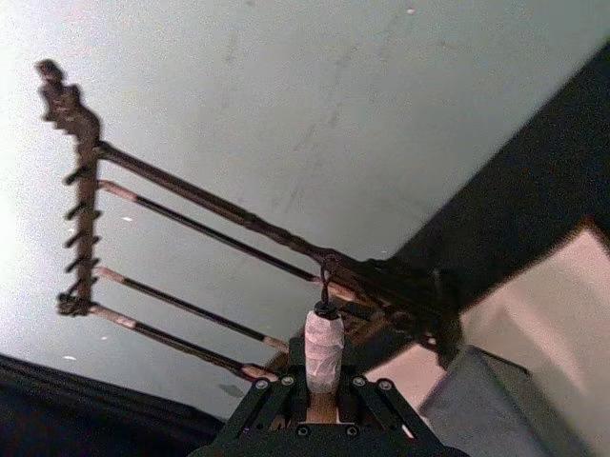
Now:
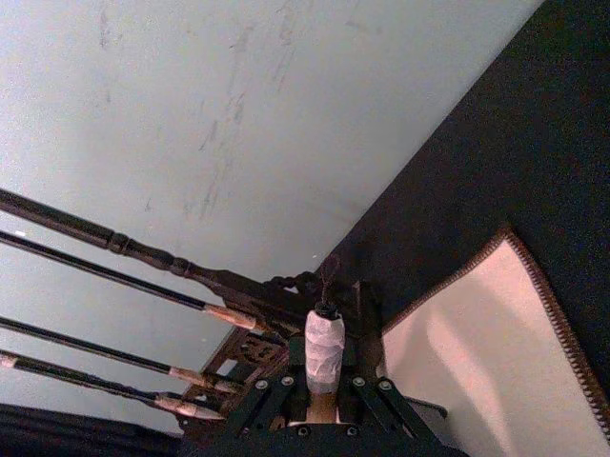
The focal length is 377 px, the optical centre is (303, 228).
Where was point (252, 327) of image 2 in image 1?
[350, 298]
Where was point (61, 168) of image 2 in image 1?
[173, 163]
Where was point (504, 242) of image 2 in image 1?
[584, 233]
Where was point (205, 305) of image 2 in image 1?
[312, 276]
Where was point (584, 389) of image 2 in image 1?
out of view
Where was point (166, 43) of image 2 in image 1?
[280, 59]
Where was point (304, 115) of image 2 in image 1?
[391, 122]
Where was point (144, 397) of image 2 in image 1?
[233, 365]
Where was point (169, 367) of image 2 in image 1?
[263, 337]
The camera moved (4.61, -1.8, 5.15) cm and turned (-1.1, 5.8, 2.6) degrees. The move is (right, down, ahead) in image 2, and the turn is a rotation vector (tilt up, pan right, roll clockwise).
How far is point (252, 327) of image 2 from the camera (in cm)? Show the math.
Match in image 1: (350, 298)
Lens distortion: small
Corrected for the turn = (350, 298) rotated by (1.1, -5.8, -2.6) degrees = (314, 289)
Shift in x = 314 − 252 = 62 px
Pixels from centre = 314 − 303 = 11 px
Depth = (focal length × move right − pixels from centre × move ahead) / shift = (377 × 4.61 − 11 × 5.15) / 62 = (1737.97 − 56.65) / 62 = 1681.32 / 62 = 27.1 cm
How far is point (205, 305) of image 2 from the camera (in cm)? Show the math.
Match in image 1: (312, 276)
Lens distortion: small
Corrected for the turn = (312, 276) rotated by (1.1, -5.8, -2.6) degrees = (276, 269)
Shift in x = 276 − 205 = 71 px
Pixels from centre = 276 − 303 = -27 px
Depth = (focal length × move right − pixels from centre × move ahead) / shift = (377 × 4.61 − (-27) × 5.15) / 71 = (1737.97 − (-139.05)) / 71 = 1877.02 / 71 = 26.4 cm
